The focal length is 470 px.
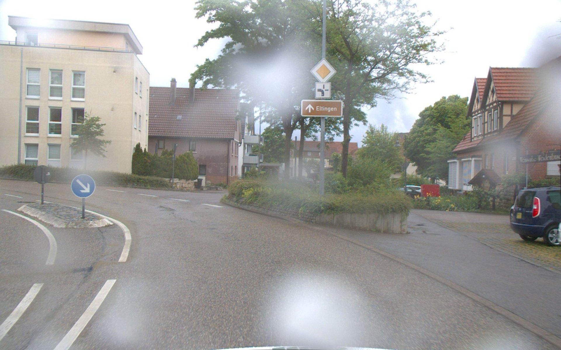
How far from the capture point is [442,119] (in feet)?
188

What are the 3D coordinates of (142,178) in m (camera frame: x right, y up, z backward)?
(-9.94, -0.40, -32.93)

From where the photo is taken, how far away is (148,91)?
148 ft

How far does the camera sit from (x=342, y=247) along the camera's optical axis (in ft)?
31.2

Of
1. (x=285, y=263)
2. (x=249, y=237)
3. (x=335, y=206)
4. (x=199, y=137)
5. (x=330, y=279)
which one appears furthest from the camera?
(x=199, y=137)

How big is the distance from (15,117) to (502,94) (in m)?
35.2

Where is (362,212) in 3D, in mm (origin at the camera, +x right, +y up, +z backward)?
(2231, -1101, -13539)

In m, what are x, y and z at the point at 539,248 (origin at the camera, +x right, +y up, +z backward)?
(6.58, -1.90, -12.22)

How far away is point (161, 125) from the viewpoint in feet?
167

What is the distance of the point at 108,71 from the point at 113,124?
13.2 ft

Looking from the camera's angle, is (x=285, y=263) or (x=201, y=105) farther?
(x=201, y=105)

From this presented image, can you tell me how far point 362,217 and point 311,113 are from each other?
363cm

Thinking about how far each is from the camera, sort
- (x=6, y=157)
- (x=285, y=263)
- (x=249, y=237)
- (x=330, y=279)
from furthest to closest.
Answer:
1. (x=6, y=157)
2. (x=249, y=237)
3. (x=285, y=263)
4. (x=330, y=279)

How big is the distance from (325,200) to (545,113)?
19027 mm

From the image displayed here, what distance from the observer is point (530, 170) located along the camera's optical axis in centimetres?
2655

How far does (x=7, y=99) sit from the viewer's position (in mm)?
36081

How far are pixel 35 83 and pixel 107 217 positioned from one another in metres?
27.6

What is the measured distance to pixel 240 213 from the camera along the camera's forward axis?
16119mm

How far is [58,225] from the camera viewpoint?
1201 cm

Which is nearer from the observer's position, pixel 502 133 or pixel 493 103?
pixel 502 133

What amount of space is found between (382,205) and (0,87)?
33.9 meters

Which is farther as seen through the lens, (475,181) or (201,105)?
(201,105)

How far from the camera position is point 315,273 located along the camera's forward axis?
7159mm
